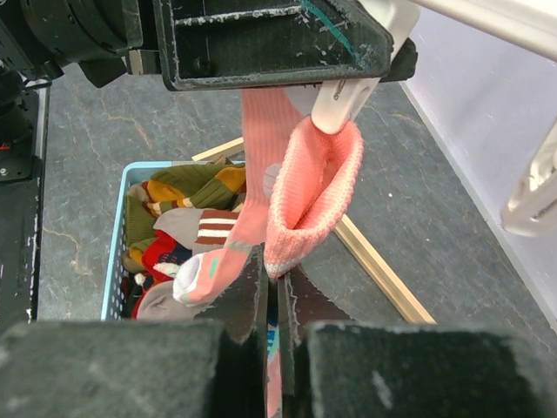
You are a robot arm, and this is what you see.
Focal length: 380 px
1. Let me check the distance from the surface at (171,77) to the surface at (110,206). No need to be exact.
485 mm
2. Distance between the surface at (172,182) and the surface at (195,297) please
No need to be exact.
198 mm
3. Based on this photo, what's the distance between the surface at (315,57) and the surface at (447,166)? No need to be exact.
655 mm
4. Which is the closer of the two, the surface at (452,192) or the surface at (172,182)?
the surface at (172,182)
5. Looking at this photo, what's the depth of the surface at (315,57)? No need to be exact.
131 mm
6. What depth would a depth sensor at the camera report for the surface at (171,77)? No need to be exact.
146 mm
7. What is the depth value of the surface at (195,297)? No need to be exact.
397 mm
